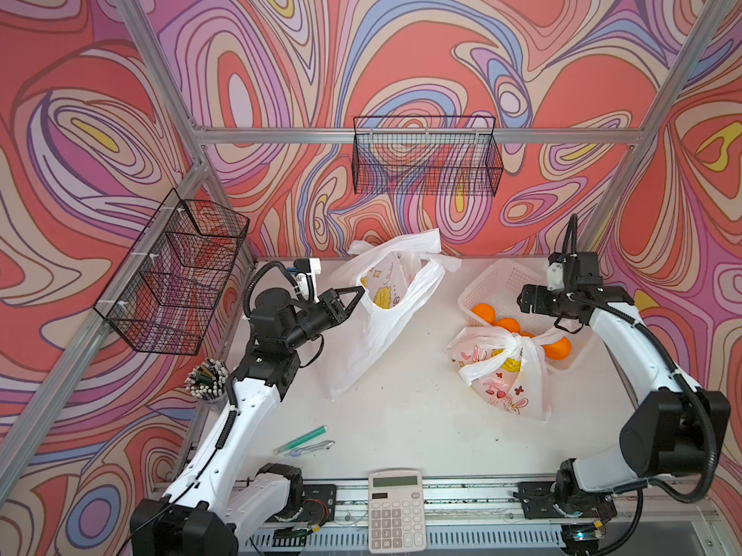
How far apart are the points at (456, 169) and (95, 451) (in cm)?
105.7
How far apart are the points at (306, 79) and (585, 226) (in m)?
0.97
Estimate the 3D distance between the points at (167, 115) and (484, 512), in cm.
117.8
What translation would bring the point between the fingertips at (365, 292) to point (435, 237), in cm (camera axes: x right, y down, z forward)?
15.1, -12.2, 5.0
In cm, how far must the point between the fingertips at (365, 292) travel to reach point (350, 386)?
25.9
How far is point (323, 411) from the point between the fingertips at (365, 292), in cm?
32.4
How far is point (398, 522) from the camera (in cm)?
71.1
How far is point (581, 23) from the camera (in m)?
0.75
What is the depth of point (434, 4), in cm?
73.7
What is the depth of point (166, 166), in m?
0.83
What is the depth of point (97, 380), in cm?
63.5
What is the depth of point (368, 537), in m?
0.70
